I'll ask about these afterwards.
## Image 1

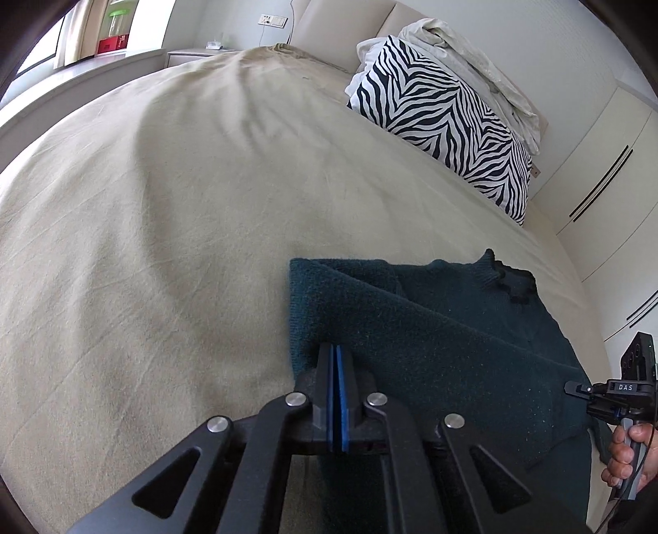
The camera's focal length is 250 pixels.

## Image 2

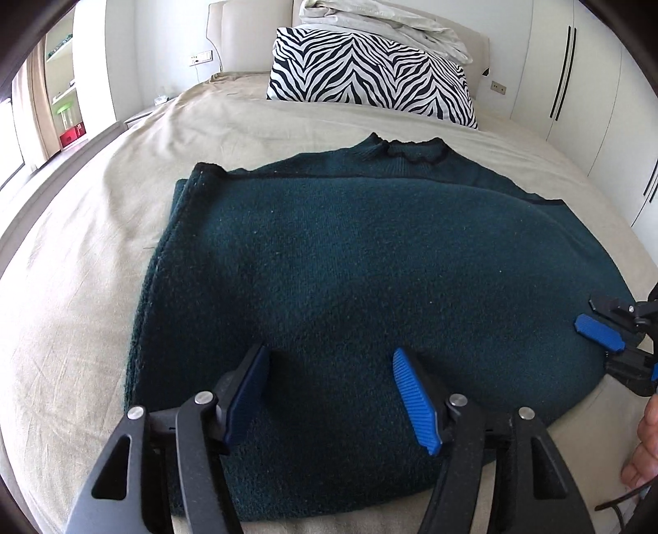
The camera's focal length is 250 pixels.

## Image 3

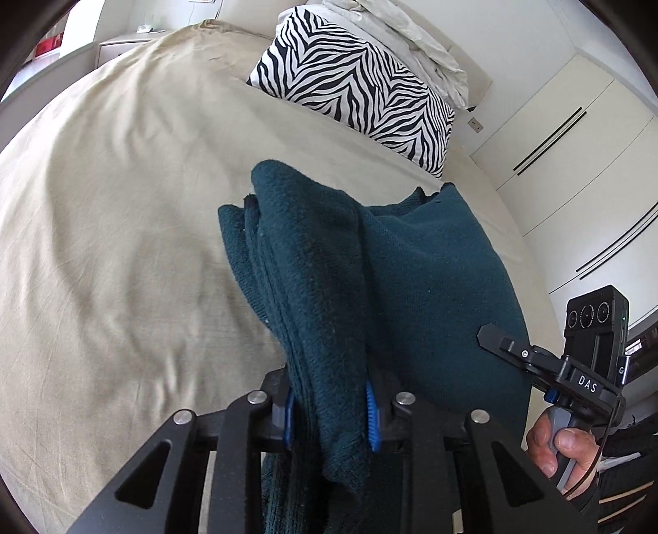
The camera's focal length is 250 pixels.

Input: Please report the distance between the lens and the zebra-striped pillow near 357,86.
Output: 42.3cm
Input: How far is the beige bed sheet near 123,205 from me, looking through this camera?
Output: 15.3cm
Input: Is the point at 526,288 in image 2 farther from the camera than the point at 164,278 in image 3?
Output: No
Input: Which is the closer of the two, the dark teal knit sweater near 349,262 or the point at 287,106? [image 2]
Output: The dark teal knit sweater near 349,262
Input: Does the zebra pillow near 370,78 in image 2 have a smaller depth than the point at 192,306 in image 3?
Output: No
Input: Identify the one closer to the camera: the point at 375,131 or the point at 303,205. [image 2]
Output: The point at 303,205
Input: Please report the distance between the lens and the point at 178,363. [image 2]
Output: 9.1cm
